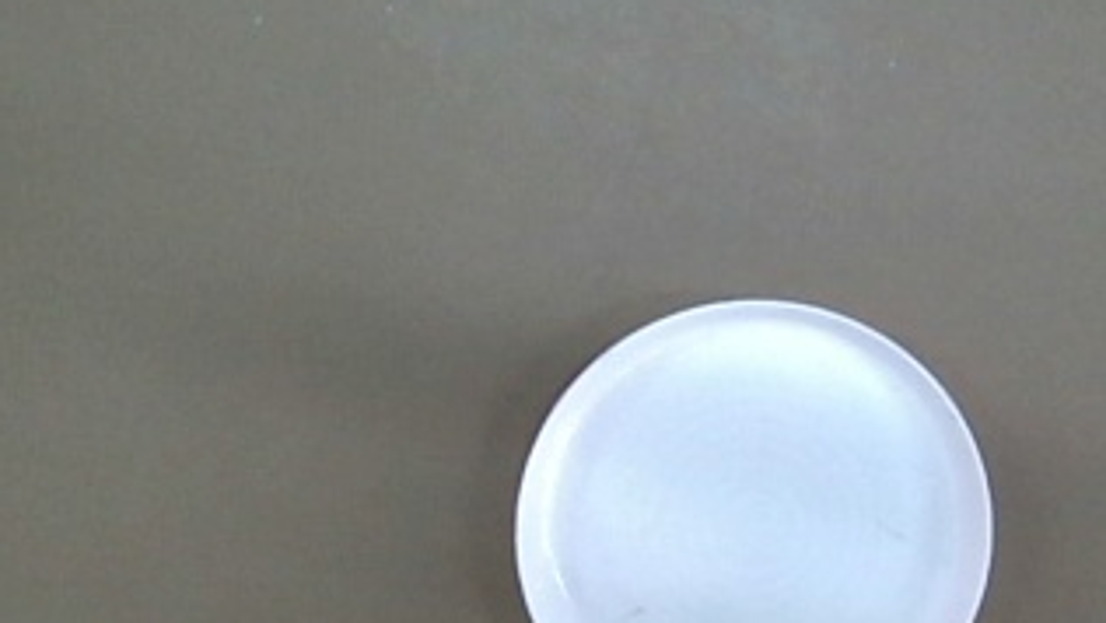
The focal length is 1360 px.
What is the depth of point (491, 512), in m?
0.542
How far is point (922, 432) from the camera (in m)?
0.531
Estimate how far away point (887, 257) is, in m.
0.533
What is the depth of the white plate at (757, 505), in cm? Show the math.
Actual span ≈ 18.4 cm
Edges: (519, 532), (988, 532)
Span in pixels = 988 − 519 = 469 px
Depth = focal length × actual span / span in pixels = 1360 × 18.4 / 469 = 53.4 cm
